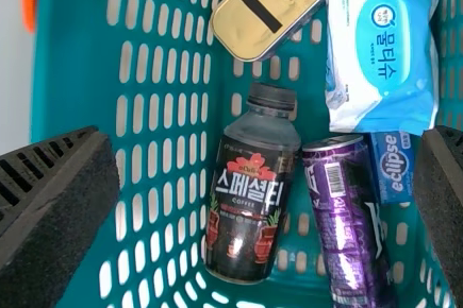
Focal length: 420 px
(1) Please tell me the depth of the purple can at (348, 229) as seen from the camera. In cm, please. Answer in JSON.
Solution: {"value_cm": 33.1}
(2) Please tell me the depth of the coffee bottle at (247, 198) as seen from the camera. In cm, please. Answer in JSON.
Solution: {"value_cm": 32.9}
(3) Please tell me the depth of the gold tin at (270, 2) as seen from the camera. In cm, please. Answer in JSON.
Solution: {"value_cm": 33.9}
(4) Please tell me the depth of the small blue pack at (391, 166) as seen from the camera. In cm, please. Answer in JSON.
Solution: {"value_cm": 35.8}
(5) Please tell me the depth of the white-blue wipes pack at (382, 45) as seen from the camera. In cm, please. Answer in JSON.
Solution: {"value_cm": 33.0}
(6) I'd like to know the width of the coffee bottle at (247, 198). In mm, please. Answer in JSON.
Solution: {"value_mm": 62}
